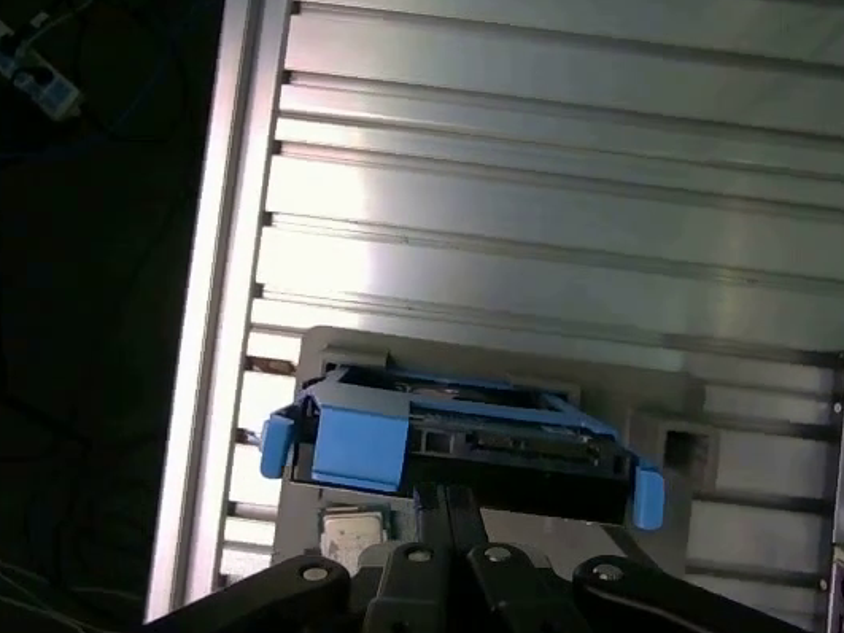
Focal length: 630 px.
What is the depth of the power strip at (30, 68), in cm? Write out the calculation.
True size ≈ 7.3 cm
Endpoints: (14, 87), (41, 57)
Size in pixels = sqrt((41 - 14)^2 + (87 - 57)^2) = 40 px
Depth = focal length * true size / size in pixels = 630 * 7.3 / 40 = 115.0 cm
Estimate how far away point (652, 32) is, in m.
0.348
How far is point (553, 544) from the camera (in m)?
0.333
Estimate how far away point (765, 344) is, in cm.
34.2
